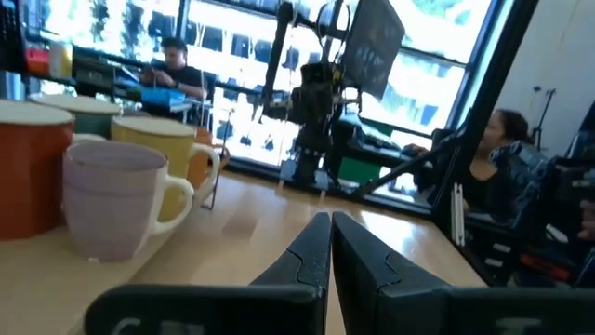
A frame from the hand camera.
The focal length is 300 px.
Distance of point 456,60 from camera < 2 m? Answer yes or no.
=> No.
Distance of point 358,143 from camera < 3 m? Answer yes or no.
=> Yes.
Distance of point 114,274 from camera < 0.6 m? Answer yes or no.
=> Yes.
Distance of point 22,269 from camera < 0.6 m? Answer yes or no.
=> Yes.
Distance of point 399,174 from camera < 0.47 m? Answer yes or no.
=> No.
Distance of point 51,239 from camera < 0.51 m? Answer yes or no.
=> Yes.
